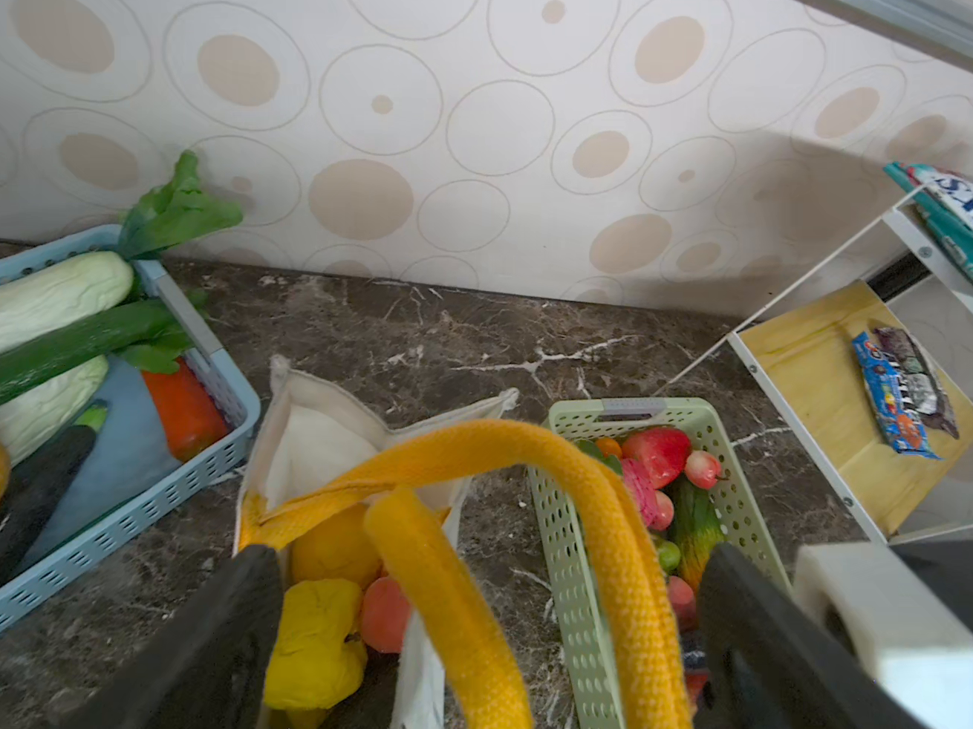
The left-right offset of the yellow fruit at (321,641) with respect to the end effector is 0.096 meters left.
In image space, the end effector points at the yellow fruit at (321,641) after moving down.
